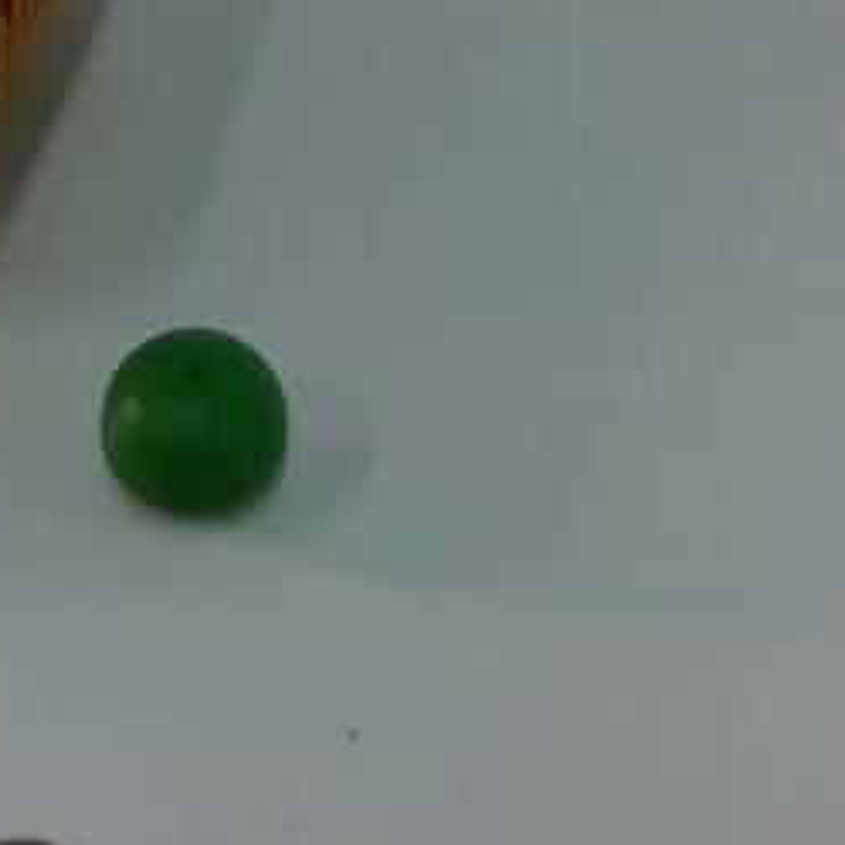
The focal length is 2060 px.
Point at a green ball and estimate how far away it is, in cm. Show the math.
Position in the image: (191, 429)
Edge pixels: (195, 330), (195, 514)
Size in the image = 514 - 330 = 184 px
Actual size: about 4.2 cm
Distance from the camera = focal length * actual size / size in the image = 2060 * 4.2 / 184 = 47.0 cm
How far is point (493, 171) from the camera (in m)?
0.550
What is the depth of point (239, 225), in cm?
54.2
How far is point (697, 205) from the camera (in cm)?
53.6
